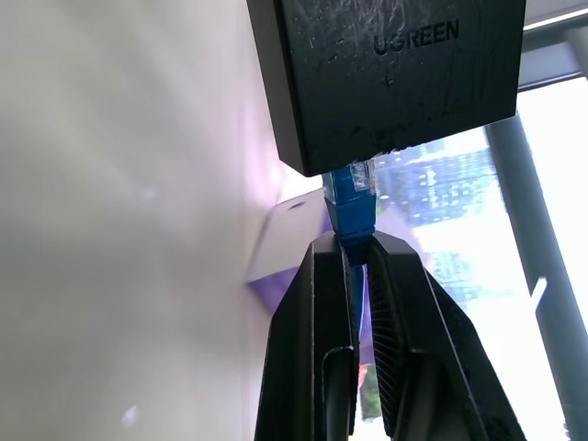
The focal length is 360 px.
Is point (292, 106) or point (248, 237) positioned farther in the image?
point (248, 237)

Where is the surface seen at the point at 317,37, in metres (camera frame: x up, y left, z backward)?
(0.030, -0.005, -0.060)

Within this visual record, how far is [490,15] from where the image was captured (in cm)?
6.5

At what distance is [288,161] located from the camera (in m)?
0.07

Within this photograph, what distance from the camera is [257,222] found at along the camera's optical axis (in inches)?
11.52

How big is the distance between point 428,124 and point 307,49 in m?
0.03

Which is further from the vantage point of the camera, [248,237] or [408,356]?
[248,237]

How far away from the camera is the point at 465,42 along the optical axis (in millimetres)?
66

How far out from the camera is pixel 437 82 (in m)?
0.07

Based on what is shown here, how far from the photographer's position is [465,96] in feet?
0.23

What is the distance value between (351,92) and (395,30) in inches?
0.50

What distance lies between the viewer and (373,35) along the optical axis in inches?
2.43

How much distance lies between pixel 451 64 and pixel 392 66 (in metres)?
0.01

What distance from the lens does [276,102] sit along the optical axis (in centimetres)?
7.2

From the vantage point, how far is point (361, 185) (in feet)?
0.27

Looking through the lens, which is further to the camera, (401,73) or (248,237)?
(248,237)

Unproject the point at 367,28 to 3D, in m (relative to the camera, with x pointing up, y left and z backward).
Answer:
(0.033, -0.013, -0.061)

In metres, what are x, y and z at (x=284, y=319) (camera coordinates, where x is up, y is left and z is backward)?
(-0.018, 0.001, -0.067)

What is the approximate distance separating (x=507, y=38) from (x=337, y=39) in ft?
0.11
